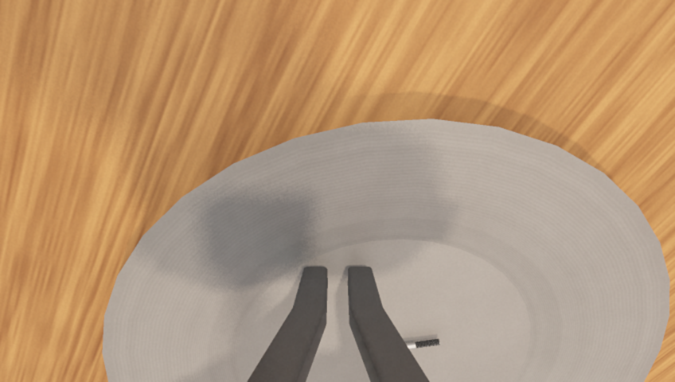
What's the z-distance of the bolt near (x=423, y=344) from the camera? 15.8 centimetres
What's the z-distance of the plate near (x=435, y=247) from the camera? 14.0 centimetres
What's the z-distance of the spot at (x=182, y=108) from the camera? 11.6 centimetres
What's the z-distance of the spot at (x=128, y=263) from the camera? 12.3 centimetres
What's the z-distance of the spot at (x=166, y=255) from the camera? 12.4 centimetres
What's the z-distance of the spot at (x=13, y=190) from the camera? 12.6 centimetres
